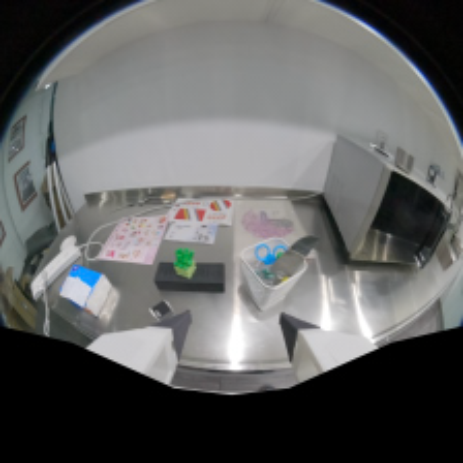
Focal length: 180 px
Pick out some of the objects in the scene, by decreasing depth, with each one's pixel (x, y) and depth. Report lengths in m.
red and white card: [209, 211], 0.615 m
pink transparent plastic bag: [257, 224], 0.565 m
pink sticker sheet: [135, 238], 0.511 m
black rectangular block: [207, 275], 0.378 m
green plastic toy: [184, 263], 0.349 m
blue scissors: [271, 257], 0.344 m
small black square object: [162, 309], 0.332 m
white plastic bin: [265, 296], 0.294 m

